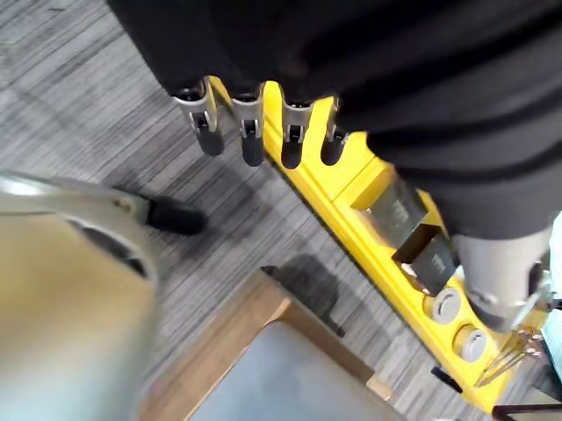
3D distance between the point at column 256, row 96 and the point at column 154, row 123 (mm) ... 534
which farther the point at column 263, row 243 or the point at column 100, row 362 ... point at column 263, row 243
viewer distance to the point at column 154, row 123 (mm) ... 564
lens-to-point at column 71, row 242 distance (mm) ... 172
